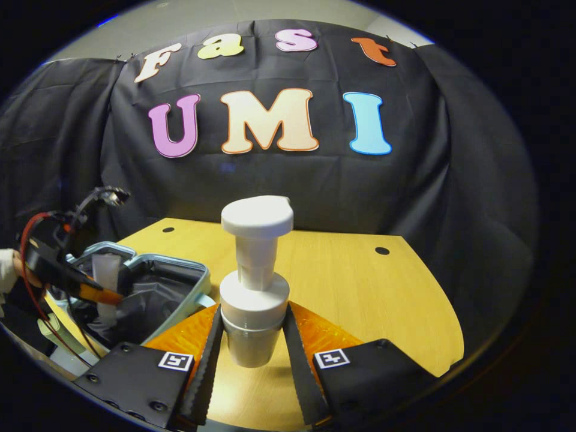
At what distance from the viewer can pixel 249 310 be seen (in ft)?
0.298

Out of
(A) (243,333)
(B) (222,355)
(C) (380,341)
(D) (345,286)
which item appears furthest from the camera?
(D) (345,286)

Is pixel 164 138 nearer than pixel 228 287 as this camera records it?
No

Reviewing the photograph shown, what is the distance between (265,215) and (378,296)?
1.536ft

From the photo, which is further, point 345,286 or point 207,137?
point 207,137

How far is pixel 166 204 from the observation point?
2.581ft

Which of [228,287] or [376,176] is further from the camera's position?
[376,176]

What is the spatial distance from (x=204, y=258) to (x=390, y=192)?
0.748 metres

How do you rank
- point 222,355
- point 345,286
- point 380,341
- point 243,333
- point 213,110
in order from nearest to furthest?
point 380,341, point 243,333, point 222,355, point 345,286, point 213,110

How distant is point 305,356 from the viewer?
0.231 ft

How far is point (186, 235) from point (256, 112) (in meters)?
0.624

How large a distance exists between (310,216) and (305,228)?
0.213 ft

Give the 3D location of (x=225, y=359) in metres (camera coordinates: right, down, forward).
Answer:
(-0.092, 0.281, 0.225)

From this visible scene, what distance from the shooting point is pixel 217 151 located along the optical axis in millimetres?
693

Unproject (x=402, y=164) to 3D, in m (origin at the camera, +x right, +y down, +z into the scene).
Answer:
(0.477, -0.236, 0.652)

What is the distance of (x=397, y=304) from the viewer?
14.60 inches

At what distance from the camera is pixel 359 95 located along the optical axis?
590 mm

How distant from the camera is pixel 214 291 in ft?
1.316

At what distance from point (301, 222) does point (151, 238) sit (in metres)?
0.625

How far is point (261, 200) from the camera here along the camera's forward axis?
0.325 feet

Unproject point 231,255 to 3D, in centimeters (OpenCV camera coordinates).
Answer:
(-17.4, 14.2, 57.2)

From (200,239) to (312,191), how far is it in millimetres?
477

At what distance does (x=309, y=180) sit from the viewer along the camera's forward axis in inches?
28.24
